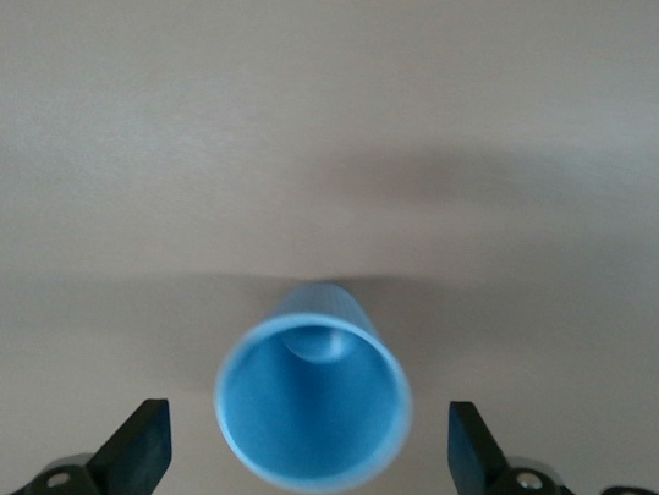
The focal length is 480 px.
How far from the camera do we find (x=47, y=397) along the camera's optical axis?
31.5 centimetres

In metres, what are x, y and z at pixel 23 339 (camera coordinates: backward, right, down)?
(-0.307, -0.197, 0.059)

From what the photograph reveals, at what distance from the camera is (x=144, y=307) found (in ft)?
0.993

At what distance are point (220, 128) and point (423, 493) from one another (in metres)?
0.280

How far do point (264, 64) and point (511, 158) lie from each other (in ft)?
0.514

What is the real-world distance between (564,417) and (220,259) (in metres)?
0.254

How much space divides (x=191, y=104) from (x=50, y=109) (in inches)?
3.25

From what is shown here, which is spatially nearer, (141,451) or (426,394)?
(141,451)

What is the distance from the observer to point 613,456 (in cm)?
32.4

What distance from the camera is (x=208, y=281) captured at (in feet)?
0.983

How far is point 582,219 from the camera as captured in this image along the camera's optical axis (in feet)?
0.955

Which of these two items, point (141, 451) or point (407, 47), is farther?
point (407, 47)

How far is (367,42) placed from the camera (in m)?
0.271

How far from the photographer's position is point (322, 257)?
0.972 feet

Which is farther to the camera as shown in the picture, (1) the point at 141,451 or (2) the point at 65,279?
(2) the point at 65,279

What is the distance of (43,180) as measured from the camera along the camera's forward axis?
28.7cm

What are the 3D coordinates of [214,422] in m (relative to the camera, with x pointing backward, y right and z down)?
(-0.319, -0.077, 0.118)
